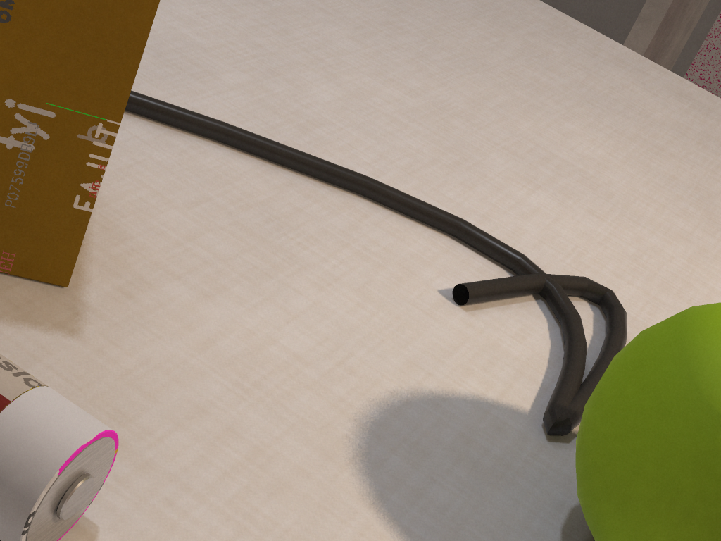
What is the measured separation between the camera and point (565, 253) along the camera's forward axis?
0.411 metres

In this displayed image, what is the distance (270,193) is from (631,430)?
156 mm

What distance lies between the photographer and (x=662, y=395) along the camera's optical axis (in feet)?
0.796

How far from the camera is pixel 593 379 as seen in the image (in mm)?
332

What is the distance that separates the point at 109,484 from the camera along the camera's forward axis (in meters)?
0.236

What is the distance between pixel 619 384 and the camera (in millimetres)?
254

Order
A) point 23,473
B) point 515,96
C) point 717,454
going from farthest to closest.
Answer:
point 515,96, point 717,454, point 23,473

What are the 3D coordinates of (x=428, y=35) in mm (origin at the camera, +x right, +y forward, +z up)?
(31, 559, 108)

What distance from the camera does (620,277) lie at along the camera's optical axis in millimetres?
412

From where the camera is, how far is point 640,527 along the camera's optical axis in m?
0.242

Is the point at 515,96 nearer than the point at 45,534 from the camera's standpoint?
No

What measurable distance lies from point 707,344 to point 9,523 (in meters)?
0.139

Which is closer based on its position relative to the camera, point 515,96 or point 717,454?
point 717,454

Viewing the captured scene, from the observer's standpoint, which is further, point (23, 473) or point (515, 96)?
point (515, 96)

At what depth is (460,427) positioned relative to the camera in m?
0.299

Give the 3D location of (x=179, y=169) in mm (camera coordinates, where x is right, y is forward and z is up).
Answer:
(-53, 355, 30)

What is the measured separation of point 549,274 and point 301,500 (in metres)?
0.151

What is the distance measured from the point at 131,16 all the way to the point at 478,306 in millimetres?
148

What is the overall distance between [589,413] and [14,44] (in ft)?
0.474

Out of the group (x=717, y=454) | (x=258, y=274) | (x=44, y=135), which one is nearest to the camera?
(x=717, y=454)

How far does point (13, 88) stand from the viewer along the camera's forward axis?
254 millimetres

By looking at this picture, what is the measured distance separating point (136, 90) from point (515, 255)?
132 mm

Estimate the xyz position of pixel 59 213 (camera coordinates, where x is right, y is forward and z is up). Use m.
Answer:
(-0.068, 0.272, 0.013)
